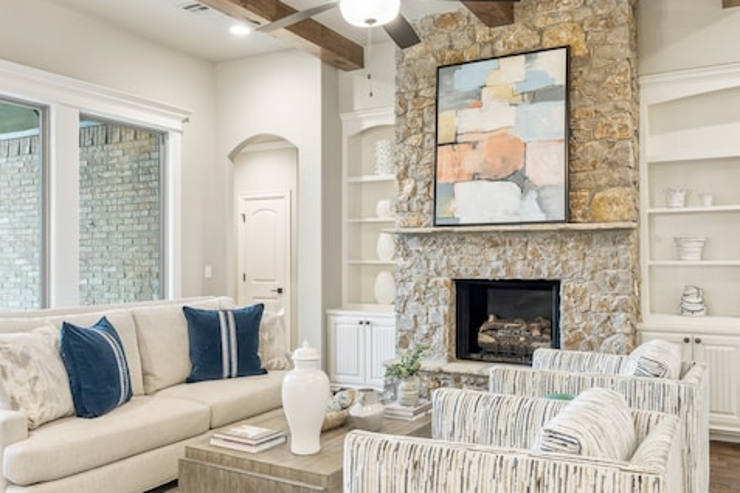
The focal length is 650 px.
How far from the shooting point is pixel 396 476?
1.81 m

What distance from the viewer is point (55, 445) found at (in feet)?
9.27

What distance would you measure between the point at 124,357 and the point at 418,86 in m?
3.21

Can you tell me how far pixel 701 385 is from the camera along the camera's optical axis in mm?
2827

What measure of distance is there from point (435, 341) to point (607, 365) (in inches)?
82.7

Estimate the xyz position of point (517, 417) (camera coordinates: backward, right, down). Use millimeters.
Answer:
(-2448, 555, 646)

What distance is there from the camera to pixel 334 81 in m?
6.25

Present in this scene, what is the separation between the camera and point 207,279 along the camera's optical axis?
256 inches

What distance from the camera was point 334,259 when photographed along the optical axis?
6222mm

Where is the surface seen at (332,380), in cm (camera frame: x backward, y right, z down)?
(-609, -35, 126)

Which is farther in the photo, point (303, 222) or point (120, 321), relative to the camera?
point (303, 222)

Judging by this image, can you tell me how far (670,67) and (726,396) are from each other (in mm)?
2377

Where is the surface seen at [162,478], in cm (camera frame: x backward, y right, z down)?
(-335, -107, 120)

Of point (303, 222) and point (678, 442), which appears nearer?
point (678, 442)

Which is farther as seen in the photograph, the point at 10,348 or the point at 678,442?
the point at 10,348

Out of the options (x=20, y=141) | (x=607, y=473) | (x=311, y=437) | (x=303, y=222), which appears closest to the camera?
(x=607, y=473)

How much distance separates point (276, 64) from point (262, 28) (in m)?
2.65

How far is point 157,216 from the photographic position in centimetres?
610

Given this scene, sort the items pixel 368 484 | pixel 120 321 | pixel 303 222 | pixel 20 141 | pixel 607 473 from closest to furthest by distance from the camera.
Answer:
pixel 607 473, pixel 368 484, pixel 120 321, pixel 20 141, pixel 303 222

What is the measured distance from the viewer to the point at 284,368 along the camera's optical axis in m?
4.55

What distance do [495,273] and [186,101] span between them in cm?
339

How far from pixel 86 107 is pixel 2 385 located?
116 inches

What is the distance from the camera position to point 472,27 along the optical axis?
5194mm
